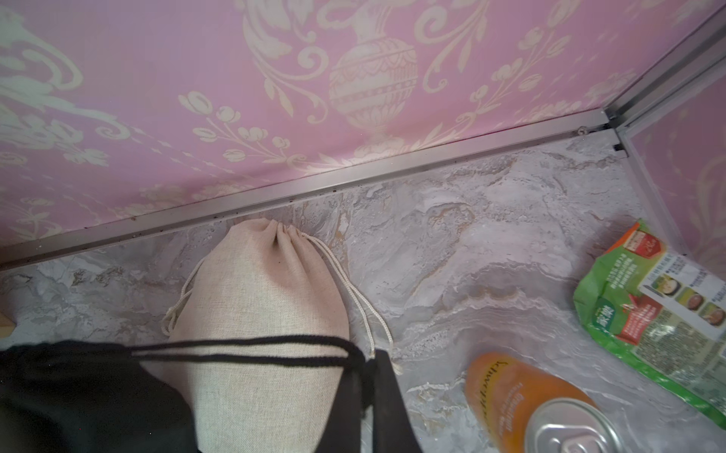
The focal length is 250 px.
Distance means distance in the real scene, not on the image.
Going straight from the point at (415, 69) to the point at (576, 231) covers 0.242 m.
The point at (286, 98) lies at a distance from the point at (195, 179) of about 0.170 m.
Looking at the point at (607, 190) and the point at (335, 102), the one further back is the point at (607, 190).
The range offset of the point at (195, 179) beyond the point at (239, 116) is 0.079 m.
The point at (576, 231) sits 0.283 m from the camera.
